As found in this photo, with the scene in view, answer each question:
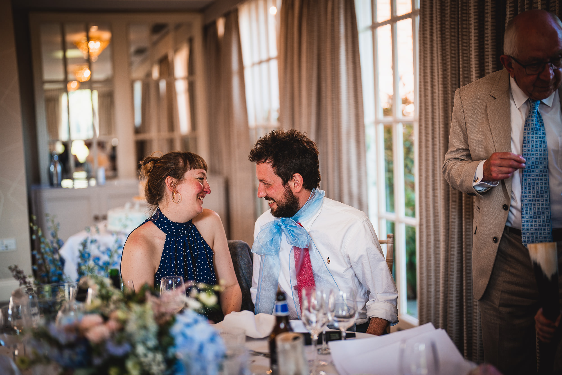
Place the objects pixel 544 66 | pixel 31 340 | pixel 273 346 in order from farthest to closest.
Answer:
1. pixel 544 66
2. pixel 273 346
3. pixel 31 340

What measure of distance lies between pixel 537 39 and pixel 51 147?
5.36m

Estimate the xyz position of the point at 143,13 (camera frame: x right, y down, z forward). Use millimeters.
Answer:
(-1682, -2125, 5578)

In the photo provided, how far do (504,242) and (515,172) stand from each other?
0.27m

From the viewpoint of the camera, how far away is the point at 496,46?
6.88ft

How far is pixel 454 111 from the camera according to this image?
75.2 inches

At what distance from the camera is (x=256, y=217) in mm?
4973

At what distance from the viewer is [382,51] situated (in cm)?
317

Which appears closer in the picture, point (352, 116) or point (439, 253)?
point (439, 253)

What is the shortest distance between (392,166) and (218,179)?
2698 millimetres

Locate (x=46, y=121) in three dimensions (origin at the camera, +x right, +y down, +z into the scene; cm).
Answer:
(-279, -79, 544)

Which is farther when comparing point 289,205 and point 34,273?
point 34,273

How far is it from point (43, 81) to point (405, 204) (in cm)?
447

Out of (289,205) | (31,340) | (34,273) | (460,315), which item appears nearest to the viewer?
(31,340)

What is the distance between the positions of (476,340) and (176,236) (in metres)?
1.57

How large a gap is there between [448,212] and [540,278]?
49.5 inches

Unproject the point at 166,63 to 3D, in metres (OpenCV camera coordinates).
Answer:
(-1.43, -1.55, 5.70)

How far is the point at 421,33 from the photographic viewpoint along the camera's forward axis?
2551mm

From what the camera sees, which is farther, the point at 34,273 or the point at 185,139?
the point at 185,139

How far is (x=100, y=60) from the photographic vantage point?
549 centimetres

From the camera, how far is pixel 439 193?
8.21ft

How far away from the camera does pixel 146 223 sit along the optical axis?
1976mm

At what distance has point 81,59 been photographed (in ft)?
17.8
